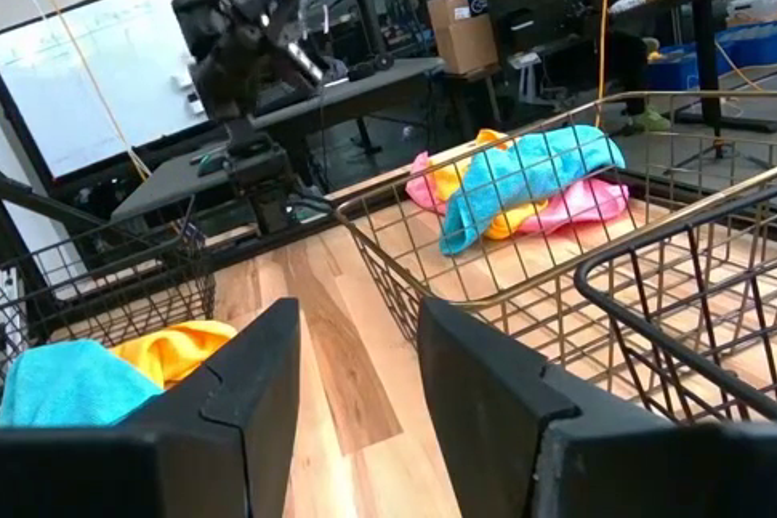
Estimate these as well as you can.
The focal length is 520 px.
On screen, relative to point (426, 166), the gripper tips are lower.
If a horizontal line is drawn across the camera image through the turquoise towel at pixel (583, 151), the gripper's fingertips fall below it.
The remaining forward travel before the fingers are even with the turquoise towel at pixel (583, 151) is 0.37m.
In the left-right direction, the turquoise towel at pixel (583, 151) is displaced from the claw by 0.23m right.
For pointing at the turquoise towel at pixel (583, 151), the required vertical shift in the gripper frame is down.
